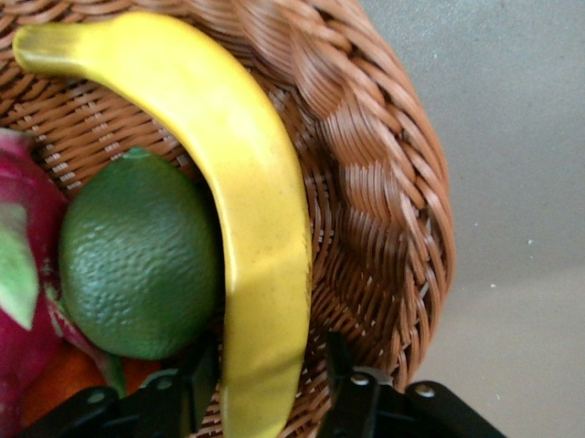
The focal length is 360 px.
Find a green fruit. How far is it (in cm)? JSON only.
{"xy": [141, 257], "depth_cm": 12.3}
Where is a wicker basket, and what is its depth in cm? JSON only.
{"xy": [338, 86], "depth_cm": 10.9}
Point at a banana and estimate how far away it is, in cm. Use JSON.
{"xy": [149, 57], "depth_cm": 11.9}
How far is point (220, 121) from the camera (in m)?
0.122
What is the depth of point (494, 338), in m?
0.201
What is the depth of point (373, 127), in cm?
10.4
